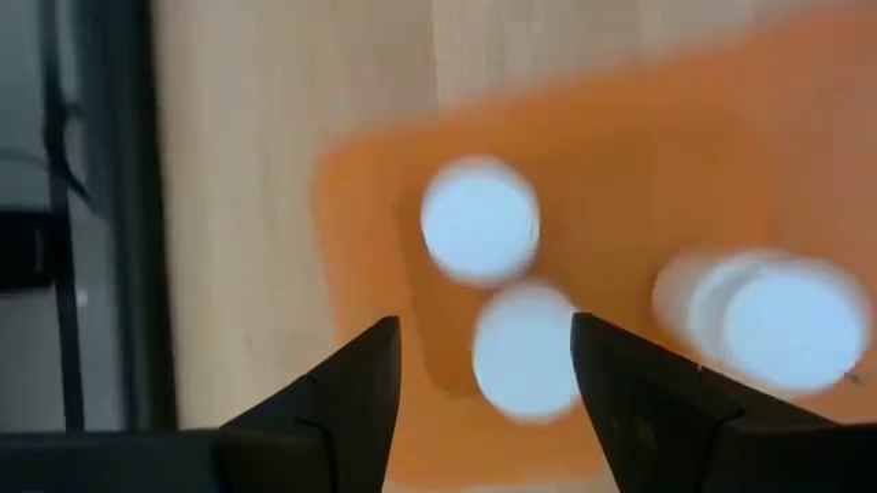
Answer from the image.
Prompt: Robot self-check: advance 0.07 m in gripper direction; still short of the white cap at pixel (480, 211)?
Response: no

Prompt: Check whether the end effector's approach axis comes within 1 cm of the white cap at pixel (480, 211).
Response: no

